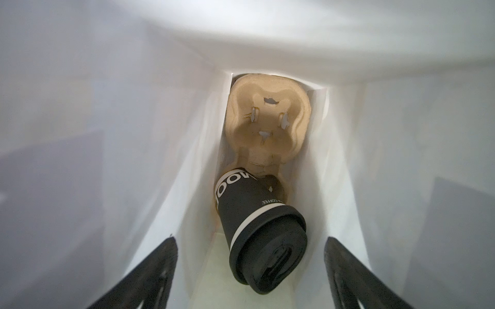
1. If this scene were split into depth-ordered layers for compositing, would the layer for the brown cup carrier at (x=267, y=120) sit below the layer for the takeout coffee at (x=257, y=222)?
yes
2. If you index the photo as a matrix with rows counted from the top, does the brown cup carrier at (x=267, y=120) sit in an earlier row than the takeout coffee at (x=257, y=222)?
yes
